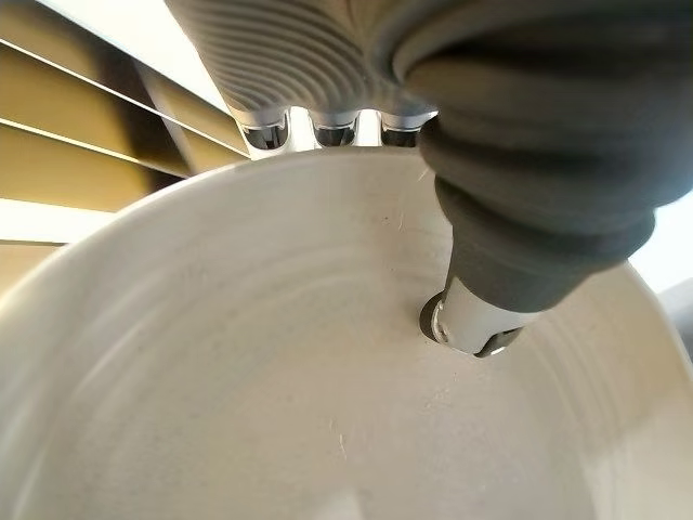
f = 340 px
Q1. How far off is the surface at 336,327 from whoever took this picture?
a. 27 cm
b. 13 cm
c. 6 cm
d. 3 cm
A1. b. 13 cm

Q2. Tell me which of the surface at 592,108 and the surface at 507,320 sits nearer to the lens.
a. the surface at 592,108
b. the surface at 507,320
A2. a. the surface at 592,108

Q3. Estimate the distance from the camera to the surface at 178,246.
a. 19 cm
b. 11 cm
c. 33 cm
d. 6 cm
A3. b. 11 cm

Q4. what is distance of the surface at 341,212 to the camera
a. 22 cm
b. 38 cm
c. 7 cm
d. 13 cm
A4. d. 13 cm

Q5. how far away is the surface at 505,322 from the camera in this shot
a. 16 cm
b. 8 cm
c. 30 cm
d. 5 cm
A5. b. 8 cm

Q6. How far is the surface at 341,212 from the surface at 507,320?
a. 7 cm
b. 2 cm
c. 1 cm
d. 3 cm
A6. a. 7 cm

